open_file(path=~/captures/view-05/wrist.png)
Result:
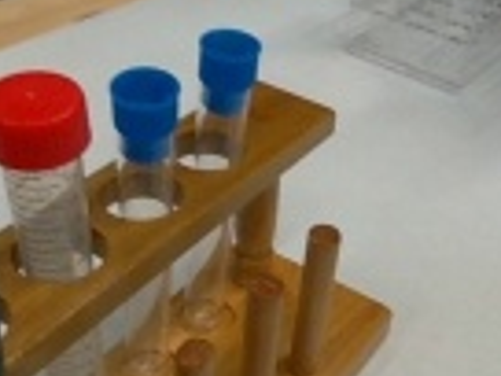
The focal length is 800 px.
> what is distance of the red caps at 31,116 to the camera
Around 15.7cm
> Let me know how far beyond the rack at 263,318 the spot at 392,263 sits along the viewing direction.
Around 12.0cm
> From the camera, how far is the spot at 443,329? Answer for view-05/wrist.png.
Around 30.0cm
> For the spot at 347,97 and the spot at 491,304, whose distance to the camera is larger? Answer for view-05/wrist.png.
The spot at 347,97
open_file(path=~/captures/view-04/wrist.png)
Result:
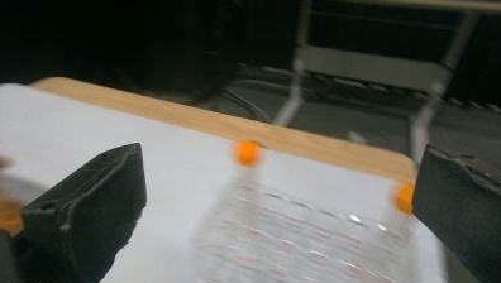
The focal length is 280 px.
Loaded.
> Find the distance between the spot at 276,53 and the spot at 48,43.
Around 149.2cm
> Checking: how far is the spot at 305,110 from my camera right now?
Around 177.4cm
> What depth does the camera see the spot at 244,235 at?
Around 29.0cm
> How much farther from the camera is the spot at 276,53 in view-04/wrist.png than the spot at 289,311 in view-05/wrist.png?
190.5cm
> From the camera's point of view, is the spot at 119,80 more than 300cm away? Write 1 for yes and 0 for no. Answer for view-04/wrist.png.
0
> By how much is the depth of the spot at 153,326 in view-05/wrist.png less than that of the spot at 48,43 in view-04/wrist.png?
106.3cm
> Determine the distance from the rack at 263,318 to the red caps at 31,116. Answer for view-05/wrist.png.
Around 8.5cm
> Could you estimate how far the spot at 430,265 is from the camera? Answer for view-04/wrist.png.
Around 27.0cm
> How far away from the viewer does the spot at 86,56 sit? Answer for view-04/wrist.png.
Around 148.8cm
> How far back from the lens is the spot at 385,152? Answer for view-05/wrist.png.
Around 40.2cm
